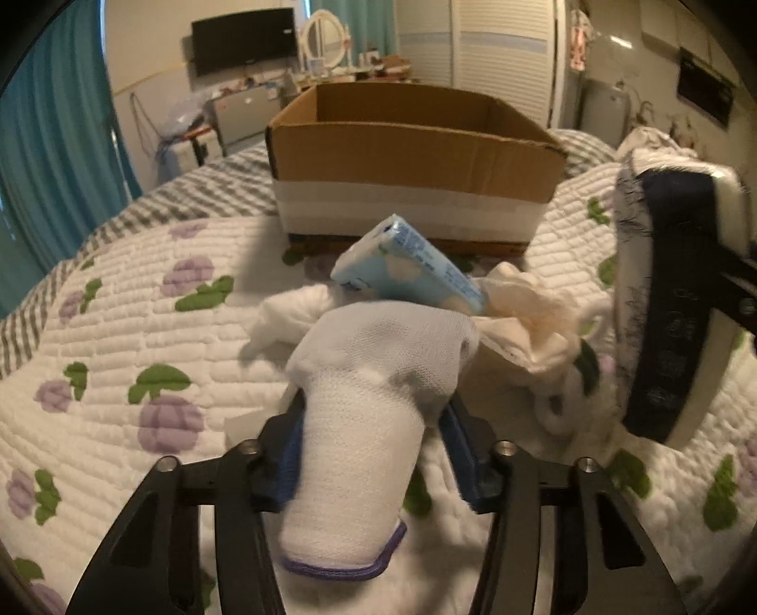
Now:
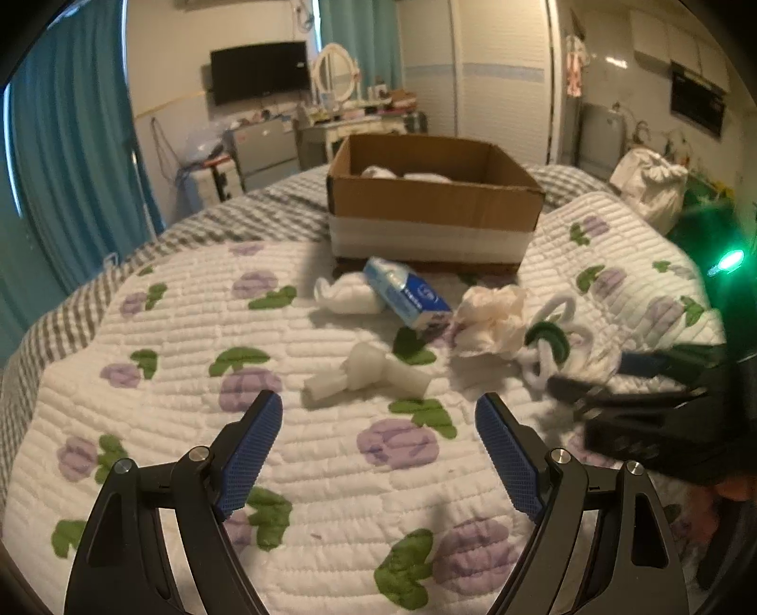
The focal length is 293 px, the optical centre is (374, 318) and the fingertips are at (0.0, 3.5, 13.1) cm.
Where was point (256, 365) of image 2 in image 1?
[174, 393]
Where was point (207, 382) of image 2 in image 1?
[127, 411]
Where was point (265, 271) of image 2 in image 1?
[202, 257]
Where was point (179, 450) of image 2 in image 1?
[103, 490]
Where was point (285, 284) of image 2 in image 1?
[221, 274]
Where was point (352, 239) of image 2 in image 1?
[305, 209]
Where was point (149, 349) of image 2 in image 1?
[80, 362]
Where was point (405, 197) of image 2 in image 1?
[378, 152]
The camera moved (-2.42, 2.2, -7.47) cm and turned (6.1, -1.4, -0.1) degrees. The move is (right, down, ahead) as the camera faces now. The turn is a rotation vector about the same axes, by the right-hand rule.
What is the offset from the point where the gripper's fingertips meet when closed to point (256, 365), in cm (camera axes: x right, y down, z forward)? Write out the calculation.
Match in image 1: (174, 393)
Lens distortion: too large to triangulate
Depth ≈ 21.4 cm
Right of the camera ≈ -9.2 cm
Down from the camera ≈ 3.7 cm
From the fingertips = (right, down, depth) − fingertips = (-9.2, 3.7, 21.4) − (0.0, 3.5, 13.1) = (-9.2, 0.2, 8.3) cm
Would closing now pinch that exact spot? no
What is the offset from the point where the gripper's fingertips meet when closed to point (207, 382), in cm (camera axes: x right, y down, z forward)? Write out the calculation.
Match in image 1: (127, 411)
Lens distortion: too large to triangulate
Depth ≈ 20.3 cm
Right of the camera ≈ -13.4 cm
Down from the camera ≈ 5.2 cm
From the fingertips = (right, down, depth) − fingertips = (-13.4, 5.2, 20.3) − (0.0, 3.5, 13.1) = (-13.4, 1.7, 7.2) cm
Would closing now pinch that exact spot? no
